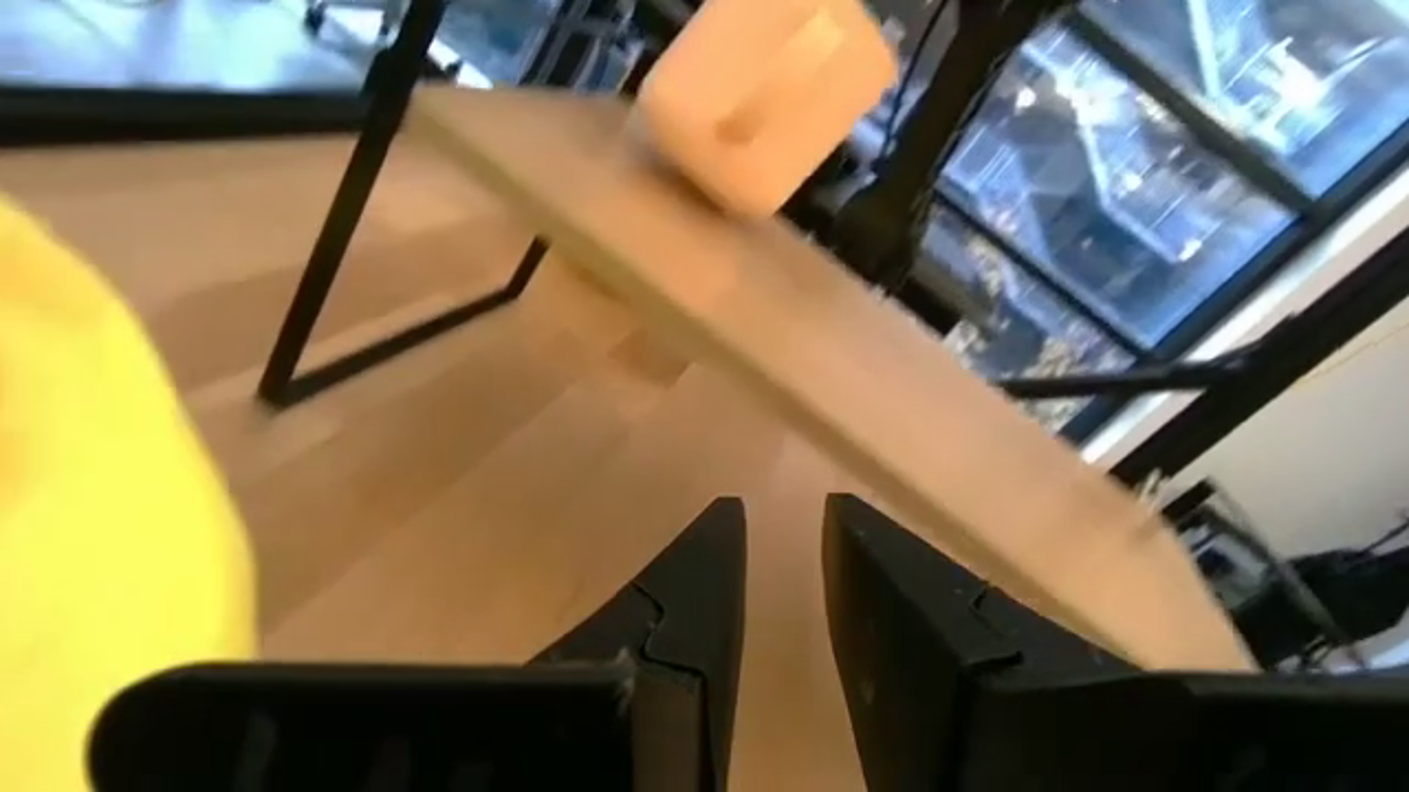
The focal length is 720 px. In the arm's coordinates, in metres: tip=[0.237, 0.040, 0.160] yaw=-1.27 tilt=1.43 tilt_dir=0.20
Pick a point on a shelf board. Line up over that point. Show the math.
Shelf board: at (881, 419)
Where the gripper would land: below the image
Gap right in the image ≈ 0.079 m
Gap up in the image ≈ 0.137 m
Image right, in the arm's axes = (cos(yaw), sin(yaw)) = (cos(-1.27), sin(-1.27)) = (0.296, -0.955)
Image up, in the arm's axes = (-sin(yaw), cos(yaw)) = (0.955, 0.296)
Move = gap right × image right + gap up × image up = 0.079 × (0.296, -0.955) + 0.137 × (0.955, 0.296) = (0.154, -0.035) m
New position = tip + move = (0.237, 0.040) + (0.154, -0.035) = (0.391, 0.005) m
Length of the move = √(0.154² + (-0.035)²) = 0.158 m
Lined up before the move (within 0.02 m)? 0.158 ≥ 0.02, so no
